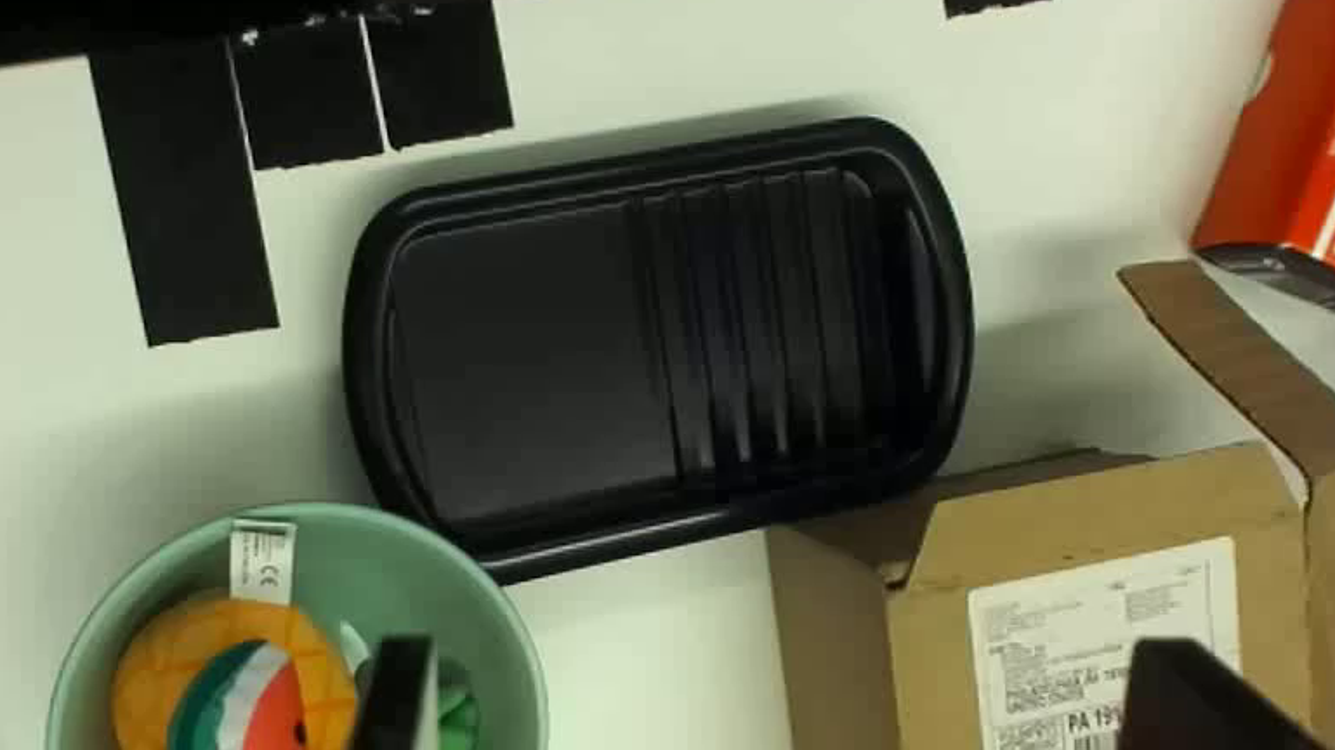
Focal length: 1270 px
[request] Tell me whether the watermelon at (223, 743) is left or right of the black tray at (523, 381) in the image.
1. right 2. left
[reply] 2
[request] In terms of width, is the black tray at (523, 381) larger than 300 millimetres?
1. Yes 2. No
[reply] 2
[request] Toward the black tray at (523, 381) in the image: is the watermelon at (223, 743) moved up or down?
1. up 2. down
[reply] 1
